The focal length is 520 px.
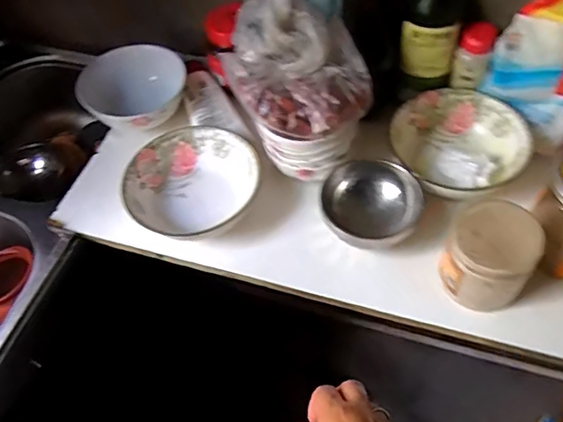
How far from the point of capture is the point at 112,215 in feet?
2.254

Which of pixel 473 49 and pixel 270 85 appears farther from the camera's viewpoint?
pixel 473 49

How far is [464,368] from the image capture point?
124.3 cm

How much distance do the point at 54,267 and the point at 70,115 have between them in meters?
0.411

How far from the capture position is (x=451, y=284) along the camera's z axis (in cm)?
54.7

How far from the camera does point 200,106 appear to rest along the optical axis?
73.4cm

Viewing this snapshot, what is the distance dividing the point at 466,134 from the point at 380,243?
21.6 centimetres

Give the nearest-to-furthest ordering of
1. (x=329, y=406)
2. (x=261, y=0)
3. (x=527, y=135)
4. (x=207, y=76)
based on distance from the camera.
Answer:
1. (x=329, y=406)
2. (x=261, y=0)
3. (x=527, y=135)
4. (x=207, y=76)

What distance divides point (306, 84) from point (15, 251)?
1.652ft

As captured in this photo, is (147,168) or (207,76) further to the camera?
(207,76)

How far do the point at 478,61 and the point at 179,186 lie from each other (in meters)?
0.416

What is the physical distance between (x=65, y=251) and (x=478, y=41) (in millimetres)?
579

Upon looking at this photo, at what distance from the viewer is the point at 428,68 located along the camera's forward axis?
65.6cm

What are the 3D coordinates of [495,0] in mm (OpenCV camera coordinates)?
(250, -246, 606)

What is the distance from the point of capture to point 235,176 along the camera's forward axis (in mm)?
655

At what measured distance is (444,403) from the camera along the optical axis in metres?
1.250

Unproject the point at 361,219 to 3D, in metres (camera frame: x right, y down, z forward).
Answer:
(0.094, 0.010, 0.604)

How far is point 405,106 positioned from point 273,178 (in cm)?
19.7

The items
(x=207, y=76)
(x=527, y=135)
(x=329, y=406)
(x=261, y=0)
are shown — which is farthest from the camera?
(x=207, y=76)

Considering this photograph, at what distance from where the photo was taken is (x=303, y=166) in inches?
23.46

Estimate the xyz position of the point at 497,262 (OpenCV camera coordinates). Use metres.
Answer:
(0.200, 0.048, 0.480)

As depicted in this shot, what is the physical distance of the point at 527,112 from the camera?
2.154 feet

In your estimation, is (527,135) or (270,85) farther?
(527,135)
